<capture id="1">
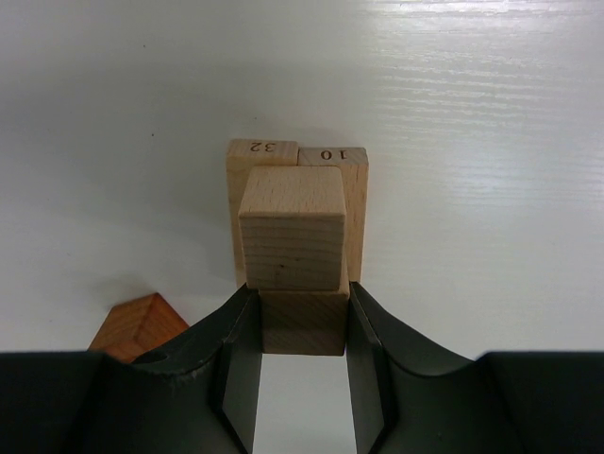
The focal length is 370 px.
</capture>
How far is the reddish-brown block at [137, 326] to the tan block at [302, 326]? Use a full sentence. The tan block at [302, 326] lies at a distance from the reddish-brown block at [137, 326] of about 3.5 inches.
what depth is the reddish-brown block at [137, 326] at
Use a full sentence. From where the picture was taken, the reddish-brown block at [137, 326] is about 6.6 inches away.
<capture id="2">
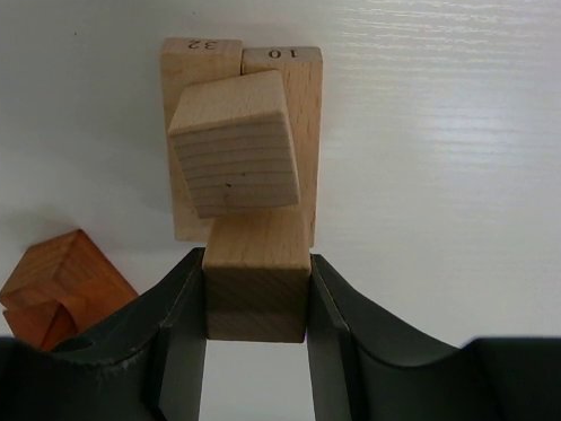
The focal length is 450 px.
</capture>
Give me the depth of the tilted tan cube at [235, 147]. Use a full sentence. Measured from the camera, the tilted tan cube at [235, 147] is 4.5 inches away.
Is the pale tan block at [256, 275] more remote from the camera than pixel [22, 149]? No.
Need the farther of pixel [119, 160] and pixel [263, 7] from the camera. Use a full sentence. Measured from the camera, the farther of pixel [119, 160] and pixel [263, 7] is pixel [119, 160].
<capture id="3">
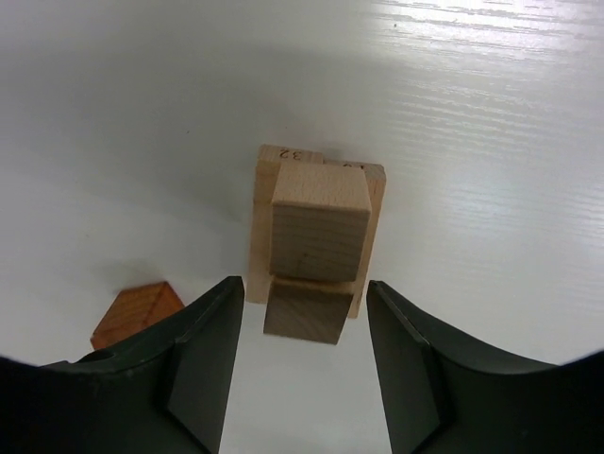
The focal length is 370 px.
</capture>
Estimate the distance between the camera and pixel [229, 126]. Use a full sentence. The distance between the lens and pixel [229, 126] is 5.6 inches.
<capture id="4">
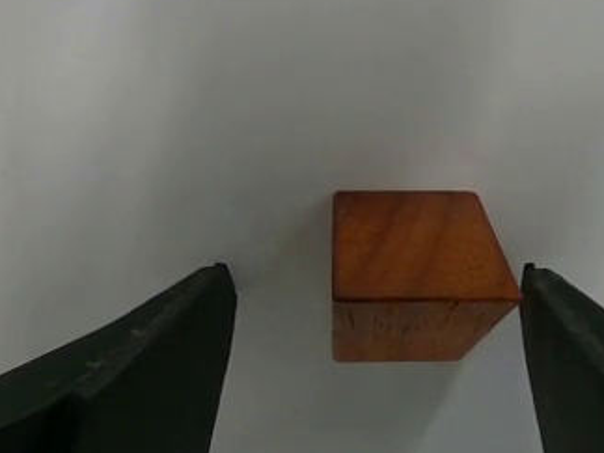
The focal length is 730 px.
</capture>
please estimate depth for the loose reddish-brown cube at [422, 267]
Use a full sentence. The loose reddish-brown cube at [422, 267] is at a depth of 4.9 inches.
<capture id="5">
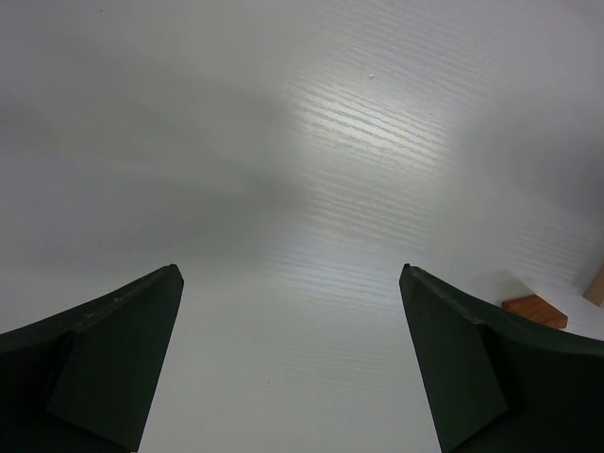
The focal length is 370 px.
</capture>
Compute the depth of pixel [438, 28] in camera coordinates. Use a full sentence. The distance from the camera to pixel [438, 28] comes out to 7.7 inches.
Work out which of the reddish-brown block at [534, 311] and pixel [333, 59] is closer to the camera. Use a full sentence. Weighing the reddish-brown block at [534, 311] against pixel [333, 59] for camera distance, the nearer is pixel [333, 59].
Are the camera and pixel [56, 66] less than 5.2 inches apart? No.
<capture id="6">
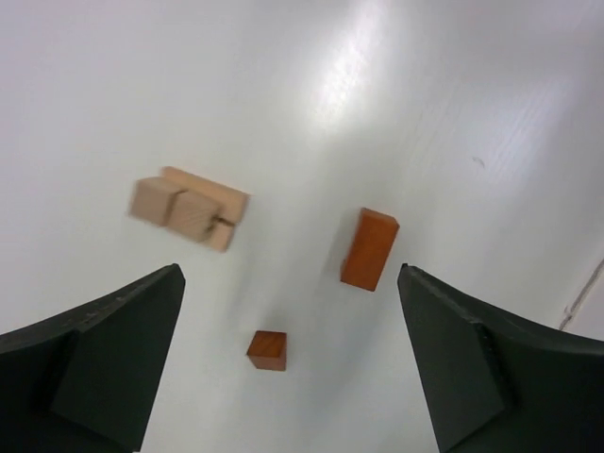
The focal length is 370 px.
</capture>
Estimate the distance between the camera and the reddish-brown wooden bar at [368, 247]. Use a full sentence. The camera depth at the reddish-brown wooden bar at [368, 247] is 11.7 inches.
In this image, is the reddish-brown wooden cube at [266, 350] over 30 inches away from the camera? No.
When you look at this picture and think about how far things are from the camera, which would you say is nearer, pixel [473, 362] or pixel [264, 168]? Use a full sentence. Between pixel [473, 362] and pixel [264, 168], the one closer to the camera is pixel [473, 362].
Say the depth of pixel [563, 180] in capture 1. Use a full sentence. From where the picture was taken, pixel [563, 180] in capture 1 is about 5.6 inches away.
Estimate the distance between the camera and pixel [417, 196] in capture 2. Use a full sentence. In camera coordinates, pixel [417, 196] in capture 2 has a depth of 7.1 inches.
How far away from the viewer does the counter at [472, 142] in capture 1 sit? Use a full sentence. The distance from the camera to the counter at [472, 142] in capture 1 is 5.3 inches.
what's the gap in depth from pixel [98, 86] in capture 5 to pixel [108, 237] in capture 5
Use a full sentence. Depth-wise, pixel [108, 237] in capture 5 exceeds pixel [98, 86] in capture 5 by 1.1 inches.
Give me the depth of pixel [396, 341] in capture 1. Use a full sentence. Relative to the camera, pixel [396, 341] in capture 1 sits at a depth of 3.2 inches.
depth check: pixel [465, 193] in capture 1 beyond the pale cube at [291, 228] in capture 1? Yes.
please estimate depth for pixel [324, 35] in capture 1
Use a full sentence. The camera is separated from pixel [324, 35] in capture 1 by 4.5 inches.
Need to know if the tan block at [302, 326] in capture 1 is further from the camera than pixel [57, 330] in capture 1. No.
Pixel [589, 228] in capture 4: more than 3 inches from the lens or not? Yes.
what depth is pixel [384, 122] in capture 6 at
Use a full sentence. As far as I can tell, pixel [384, 122] in capture 6 is 11.9 inches from the camera.
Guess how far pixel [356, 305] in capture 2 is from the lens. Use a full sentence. As far as I can tell, pixel [356, 305] in capture 2 is 3.7 inches from the camera.
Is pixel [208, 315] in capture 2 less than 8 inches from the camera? Yes.
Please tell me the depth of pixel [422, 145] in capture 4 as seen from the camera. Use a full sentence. Pixel [422, 145] in capture 4 has a depth from the camera of 5.6 inches.
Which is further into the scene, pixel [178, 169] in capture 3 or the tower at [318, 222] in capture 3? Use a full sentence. Of the two, pixel [178, 169] in capture 3 and the tower at [318, 222] in capture 3, the farther is pixel [178, 169] in capture 3.
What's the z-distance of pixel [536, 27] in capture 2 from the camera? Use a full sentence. Relative to the camera, pixel [536, 27] in capture 2 sits at a depth of 5.5 inches.
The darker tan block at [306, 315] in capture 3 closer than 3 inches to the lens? No.
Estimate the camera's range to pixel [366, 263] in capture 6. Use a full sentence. Looking through the camera, pixel [366, 263] in capture 6 is about 11.8 inches away.
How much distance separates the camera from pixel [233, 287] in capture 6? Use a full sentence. Pixel [233, 287] in capture 6 sits 13.7 inches from the camera.
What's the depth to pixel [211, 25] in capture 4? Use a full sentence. Looking through the camera, pixel [211, 25] in capture 4 is about 5.3 inches away.
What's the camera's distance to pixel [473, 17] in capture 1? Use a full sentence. Looking through the camera, pixel [473, 17] in capture 1 is about 4.4 inches away.
